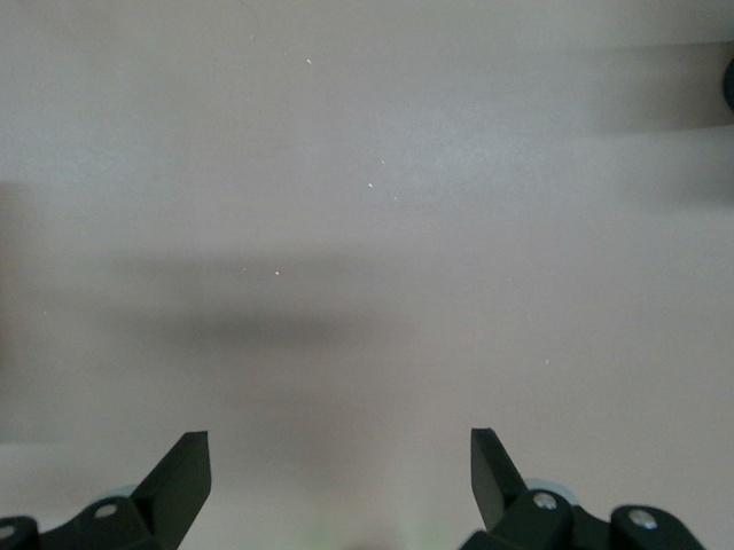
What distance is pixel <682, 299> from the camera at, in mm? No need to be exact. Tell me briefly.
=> Pixel <682, 299> is at a depth of 588 mm.
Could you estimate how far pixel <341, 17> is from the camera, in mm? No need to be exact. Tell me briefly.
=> Pixel <341, 17> has a depth from the camera of 541 mm.
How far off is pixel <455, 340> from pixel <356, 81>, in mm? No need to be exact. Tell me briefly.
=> Between pixel <356, 81> and pixel <455, 340>, the distance is 365 mm.
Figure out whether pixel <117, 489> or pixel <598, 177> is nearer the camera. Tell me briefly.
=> Between pixel <598, 177> and pixel <117, 489>, the one more in the foreground is pixel <598, 177>.
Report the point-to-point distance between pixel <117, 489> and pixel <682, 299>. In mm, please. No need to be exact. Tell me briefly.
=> From pixel <117, 489> to pixel <682, 299> it is 868 mm.
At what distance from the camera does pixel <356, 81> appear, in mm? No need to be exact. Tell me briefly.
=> From the lens, pixel <356, 81> is about 555 mm away.
